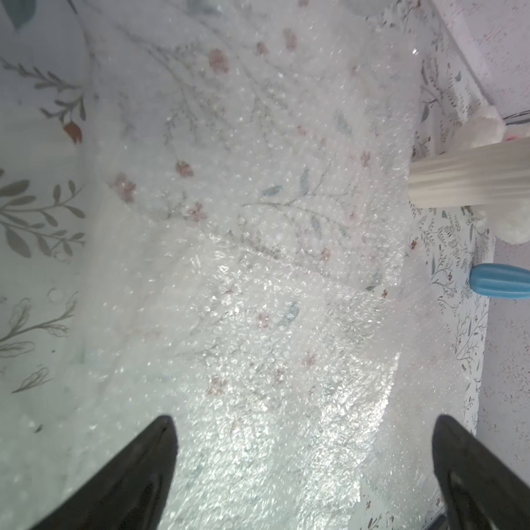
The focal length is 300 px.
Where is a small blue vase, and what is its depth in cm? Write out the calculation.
Pixel: (498, 280)
Endpoints: (513, 299), (517, 267)
Size in the image = √((517 - 513)² + (299 - 267)²) = 32 px
Physical size ≈ 5.2 cm
Distance = focal length · physical size / size in the image = 300 · 5.2 / 32 = 48.8 cm
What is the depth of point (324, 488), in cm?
28.7
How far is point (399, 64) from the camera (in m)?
0.326
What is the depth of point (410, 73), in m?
0.342
